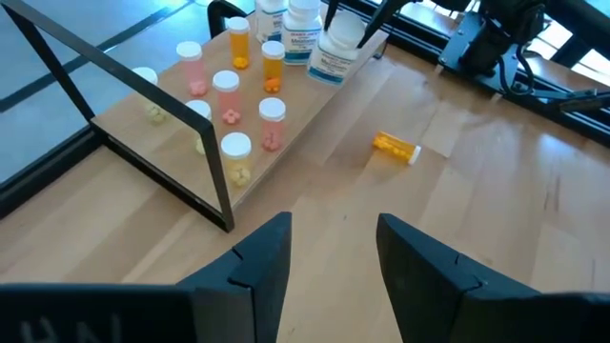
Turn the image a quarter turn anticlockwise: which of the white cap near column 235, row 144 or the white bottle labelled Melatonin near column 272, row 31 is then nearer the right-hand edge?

the white cap

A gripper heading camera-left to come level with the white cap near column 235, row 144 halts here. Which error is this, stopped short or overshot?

stopped short

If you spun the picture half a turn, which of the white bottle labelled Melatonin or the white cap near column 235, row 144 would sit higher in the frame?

the white cap

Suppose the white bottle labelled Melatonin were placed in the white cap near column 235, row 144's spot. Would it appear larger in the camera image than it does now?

yes

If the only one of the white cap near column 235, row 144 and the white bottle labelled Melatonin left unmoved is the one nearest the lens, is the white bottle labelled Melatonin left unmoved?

no

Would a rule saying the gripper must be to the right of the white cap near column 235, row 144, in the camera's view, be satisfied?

yes

